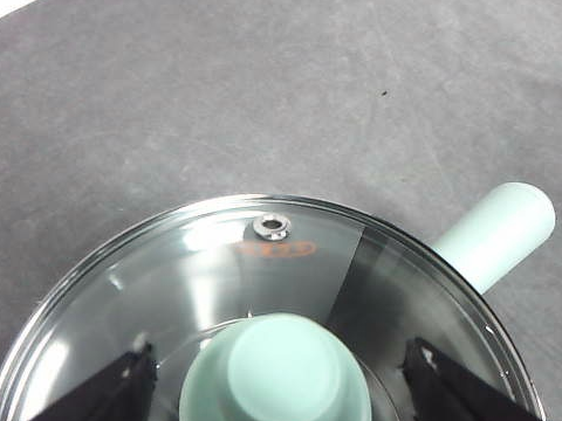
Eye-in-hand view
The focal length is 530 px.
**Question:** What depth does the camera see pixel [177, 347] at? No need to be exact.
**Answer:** 7 in

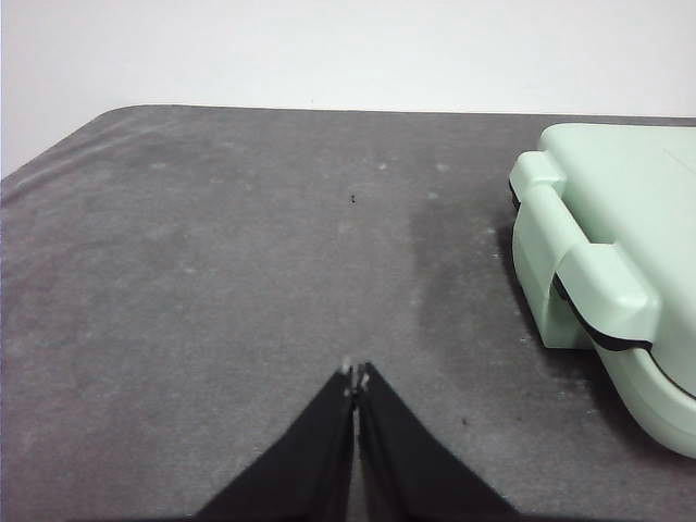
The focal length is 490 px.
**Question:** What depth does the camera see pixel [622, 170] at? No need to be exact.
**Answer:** 12 in

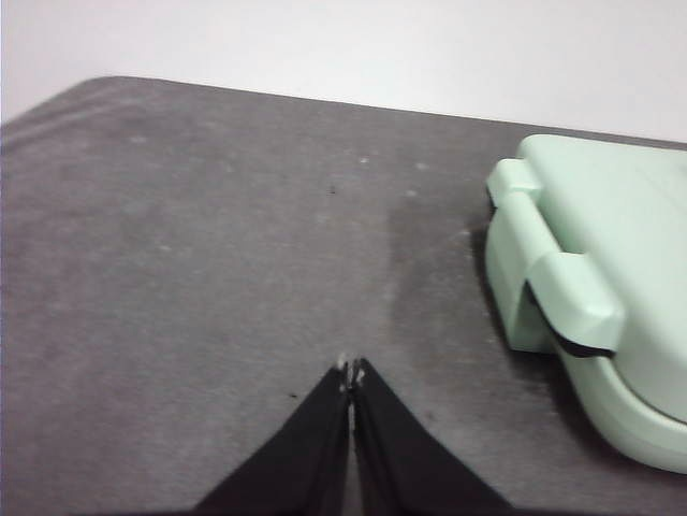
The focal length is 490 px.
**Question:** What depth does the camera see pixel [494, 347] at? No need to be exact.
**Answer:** 12 in

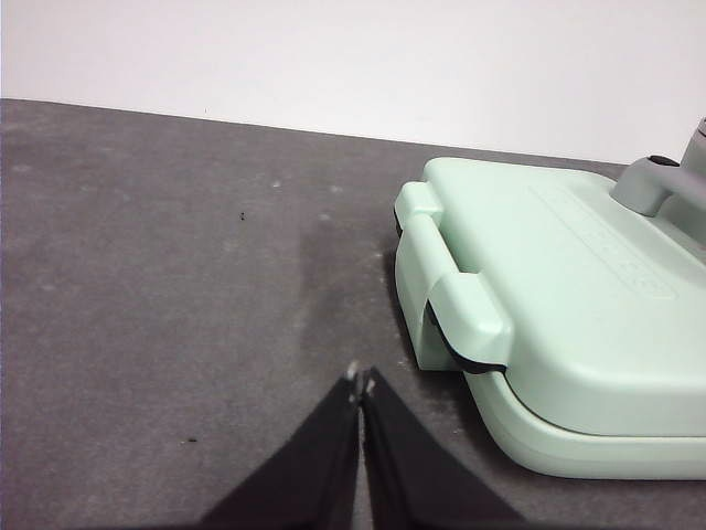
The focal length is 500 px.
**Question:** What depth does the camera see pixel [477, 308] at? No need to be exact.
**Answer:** 10 in

